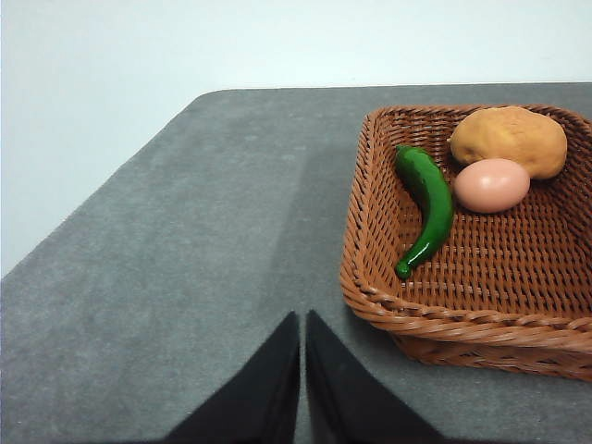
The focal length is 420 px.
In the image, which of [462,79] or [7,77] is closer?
[462,79]

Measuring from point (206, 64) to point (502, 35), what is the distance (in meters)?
0.47

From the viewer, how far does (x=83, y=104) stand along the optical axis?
0.77 metres

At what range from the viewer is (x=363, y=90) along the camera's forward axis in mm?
698

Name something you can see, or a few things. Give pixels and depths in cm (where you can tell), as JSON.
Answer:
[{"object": "wicker basket", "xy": [370, 277]}, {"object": "green chilli pepper", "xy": [427, 204], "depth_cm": 32.8}, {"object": "orange-brown rounded fruit", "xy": [510, 138], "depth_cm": 35.1}, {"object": "pale peach egg-shaped fruit", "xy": [490, 183], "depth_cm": 32.7}]

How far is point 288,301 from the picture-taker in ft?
0.96

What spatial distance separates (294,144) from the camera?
1.713 ft

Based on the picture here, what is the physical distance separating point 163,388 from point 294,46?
0.59 metres

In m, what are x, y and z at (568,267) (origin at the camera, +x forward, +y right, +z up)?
(0.291, 0.183, -0.031)

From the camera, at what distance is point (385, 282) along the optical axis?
27.2 cm

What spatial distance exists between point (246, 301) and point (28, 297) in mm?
165

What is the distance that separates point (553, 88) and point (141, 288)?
644 millimetres

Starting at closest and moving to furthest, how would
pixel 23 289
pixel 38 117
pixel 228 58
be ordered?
pixel 23 289 < pixel 228 58 < pixel 38 117

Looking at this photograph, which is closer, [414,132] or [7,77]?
[414,132]

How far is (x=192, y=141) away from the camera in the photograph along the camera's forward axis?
557 mm

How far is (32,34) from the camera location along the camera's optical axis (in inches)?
28.05

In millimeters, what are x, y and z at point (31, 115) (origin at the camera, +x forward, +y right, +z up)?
(772, -496, 197)

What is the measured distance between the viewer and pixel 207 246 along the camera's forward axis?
0.35 meters
